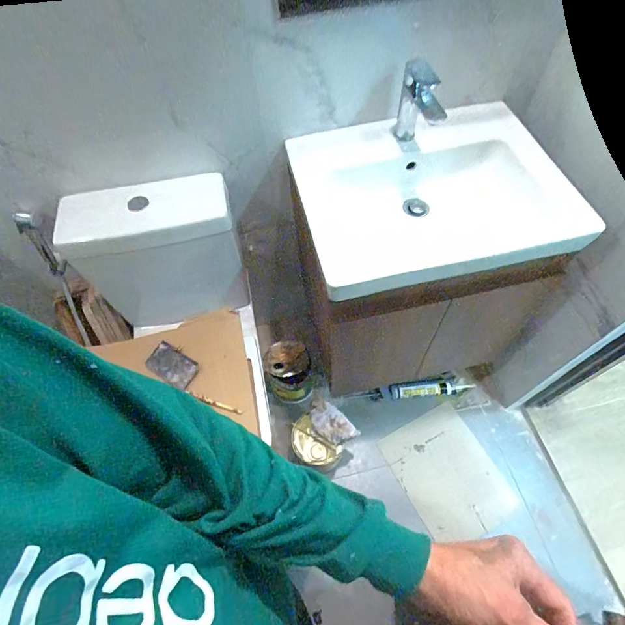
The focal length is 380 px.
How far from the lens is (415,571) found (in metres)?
0.299

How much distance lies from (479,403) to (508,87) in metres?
0.967

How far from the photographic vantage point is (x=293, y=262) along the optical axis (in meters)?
1.161

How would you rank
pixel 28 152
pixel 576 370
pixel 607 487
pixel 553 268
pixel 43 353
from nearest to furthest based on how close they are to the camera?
pixel 43 353 < pixel 28 152 < pixel 553 268 < pixel 576 370 < pixel 607 487

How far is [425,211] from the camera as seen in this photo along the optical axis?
2.921ft

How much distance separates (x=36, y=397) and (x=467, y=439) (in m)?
1.322

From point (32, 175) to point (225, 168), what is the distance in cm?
39.0

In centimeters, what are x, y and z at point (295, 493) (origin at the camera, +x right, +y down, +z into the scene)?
(-1.4, 15.5, 32.6)

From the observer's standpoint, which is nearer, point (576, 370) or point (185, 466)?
point (185, 466)

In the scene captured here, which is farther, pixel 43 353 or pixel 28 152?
pixel 28 152

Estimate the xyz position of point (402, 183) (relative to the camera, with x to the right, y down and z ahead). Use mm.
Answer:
(212, -303, 897)

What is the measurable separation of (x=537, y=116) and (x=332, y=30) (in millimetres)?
613

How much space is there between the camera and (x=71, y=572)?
211 mm

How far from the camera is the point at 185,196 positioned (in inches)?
41.70

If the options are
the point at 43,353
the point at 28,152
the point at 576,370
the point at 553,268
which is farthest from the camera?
the point at 576,370

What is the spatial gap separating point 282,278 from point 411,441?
0.703 m

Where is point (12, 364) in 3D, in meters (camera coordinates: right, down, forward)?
(-0.181, 0.031, 0.231)

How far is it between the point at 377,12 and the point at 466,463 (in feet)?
4.151

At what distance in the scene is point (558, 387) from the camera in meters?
1.140

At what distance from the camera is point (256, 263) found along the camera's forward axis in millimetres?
1160

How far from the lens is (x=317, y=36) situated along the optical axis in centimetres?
67.1

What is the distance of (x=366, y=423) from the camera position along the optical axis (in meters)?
1.314

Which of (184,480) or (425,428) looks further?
(425,428)
